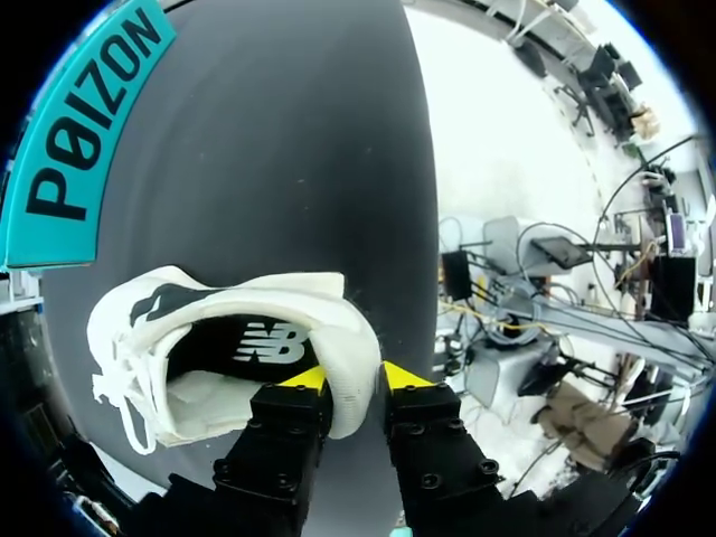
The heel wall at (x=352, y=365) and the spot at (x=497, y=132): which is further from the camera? The spot at (x=497, y=132).
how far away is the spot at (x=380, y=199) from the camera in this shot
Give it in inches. 7.7 inches.
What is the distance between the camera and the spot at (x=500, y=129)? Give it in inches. 41.5 inches.
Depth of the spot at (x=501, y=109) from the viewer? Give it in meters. 1.057 meters.
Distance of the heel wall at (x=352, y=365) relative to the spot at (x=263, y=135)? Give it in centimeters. 20.3 centimeters.
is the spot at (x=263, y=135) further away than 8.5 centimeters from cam Yes.
